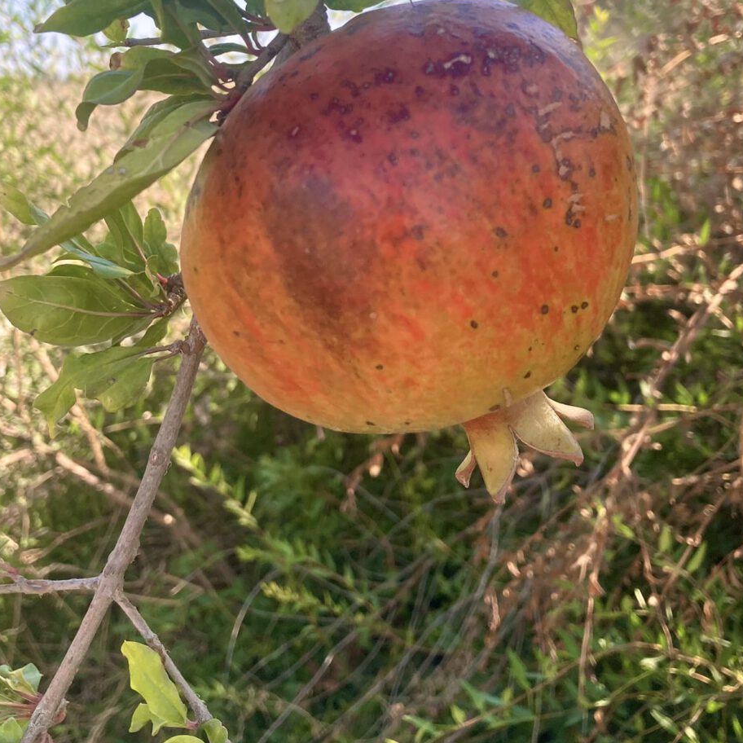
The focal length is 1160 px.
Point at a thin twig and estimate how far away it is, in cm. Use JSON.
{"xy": [201, 708], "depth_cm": 24.8}
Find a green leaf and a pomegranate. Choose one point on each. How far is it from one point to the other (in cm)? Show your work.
Green leaf: at (122, 177), depth ≈ 20.0 cm
Pomegranate: at (416, 227), depth ≈ 20.3 cm
Difference across the image ≈ 5.2 cm
Depth difference = 20.3 - 20.0 = 0.3 cm
Straight-line distance = sqrt(difference across the image^2 + depth difference^2) = sqrt(5.2^2 + 0.3^2) = 5.2 cm
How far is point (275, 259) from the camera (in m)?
0.212
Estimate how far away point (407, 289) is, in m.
0.205
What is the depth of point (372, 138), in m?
0.206
